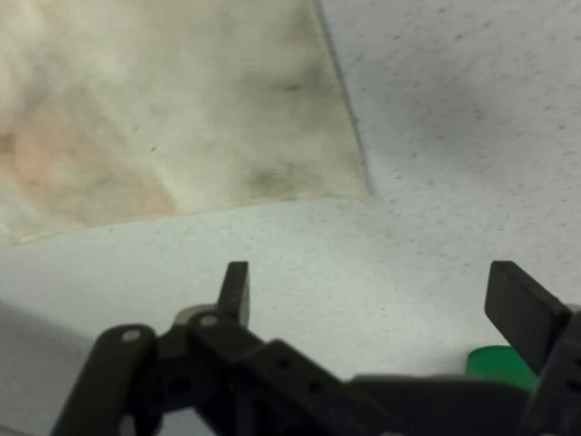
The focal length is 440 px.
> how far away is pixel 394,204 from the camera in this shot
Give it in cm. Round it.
25 cm
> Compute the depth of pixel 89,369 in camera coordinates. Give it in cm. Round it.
10 cm
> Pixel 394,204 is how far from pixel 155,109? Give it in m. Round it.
0.14 m
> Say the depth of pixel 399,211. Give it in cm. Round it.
26 cm
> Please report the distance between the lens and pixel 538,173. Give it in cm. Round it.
22 cm
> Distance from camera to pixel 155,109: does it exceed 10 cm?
yes
